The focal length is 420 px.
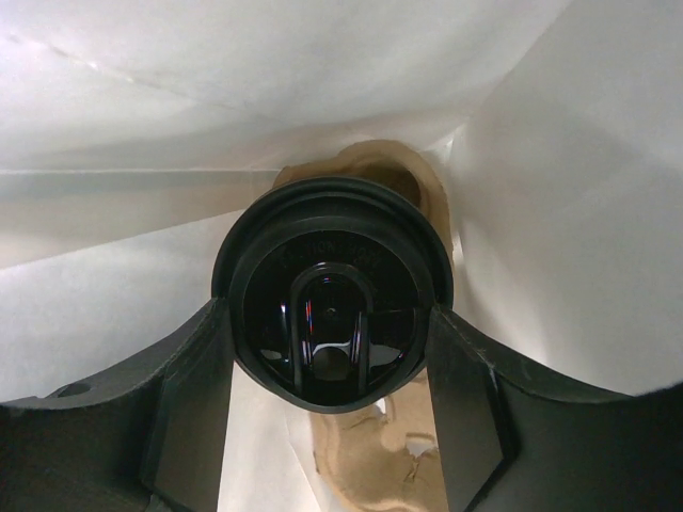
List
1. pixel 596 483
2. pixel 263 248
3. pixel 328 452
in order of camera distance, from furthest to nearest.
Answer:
1. pixel 328 452
2. pixel 263 248
3. pixel 596 483

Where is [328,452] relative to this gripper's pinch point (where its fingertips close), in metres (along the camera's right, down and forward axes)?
(-0.003, 0.062, 0.023)

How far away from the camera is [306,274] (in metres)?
0.133

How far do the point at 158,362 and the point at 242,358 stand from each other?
52mm

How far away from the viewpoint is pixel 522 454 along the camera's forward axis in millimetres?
68

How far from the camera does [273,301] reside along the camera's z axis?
0.136 meters

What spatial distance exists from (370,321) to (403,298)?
13 mm

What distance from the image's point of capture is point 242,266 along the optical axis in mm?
132

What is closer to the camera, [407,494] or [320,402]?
[320,402]

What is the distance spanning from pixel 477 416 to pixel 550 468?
0.027 metres

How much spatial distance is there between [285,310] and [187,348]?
0.045m

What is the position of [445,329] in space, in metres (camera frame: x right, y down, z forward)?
(0.028, 0.019, 0.114)

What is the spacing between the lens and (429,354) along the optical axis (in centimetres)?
13.2

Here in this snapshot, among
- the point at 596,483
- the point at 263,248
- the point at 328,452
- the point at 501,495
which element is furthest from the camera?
the point at 328,452

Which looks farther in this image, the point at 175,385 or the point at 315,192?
the point at 315,192

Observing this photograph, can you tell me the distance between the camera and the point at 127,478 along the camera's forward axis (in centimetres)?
6.6

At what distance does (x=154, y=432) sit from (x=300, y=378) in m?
0.070

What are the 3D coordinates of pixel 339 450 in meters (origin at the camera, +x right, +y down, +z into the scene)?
(-0.001, 0.079, 0.171)

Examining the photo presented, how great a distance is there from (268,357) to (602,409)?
0.110m

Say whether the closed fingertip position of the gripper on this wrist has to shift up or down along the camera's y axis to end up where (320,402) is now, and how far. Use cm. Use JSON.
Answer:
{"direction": "down", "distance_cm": 3.0}

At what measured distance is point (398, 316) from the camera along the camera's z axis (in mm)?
138

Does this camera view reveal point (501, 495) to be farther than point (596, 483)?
Yes

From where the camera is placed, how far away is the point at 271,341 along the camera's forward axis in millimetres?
140

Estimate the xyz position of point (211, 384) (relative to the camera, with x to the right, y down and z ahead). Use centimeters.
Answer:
(-3.3, 3.2, 10.6)

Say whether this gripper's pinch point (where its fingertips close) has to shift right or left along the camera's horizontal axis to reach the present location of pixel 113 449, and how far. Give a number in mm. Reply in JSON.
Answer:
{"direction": "left", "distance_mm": 30}

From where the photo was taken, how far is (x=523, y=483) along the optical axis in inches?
2.76

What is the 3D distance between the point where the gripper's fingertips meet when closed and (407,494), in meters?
0.088
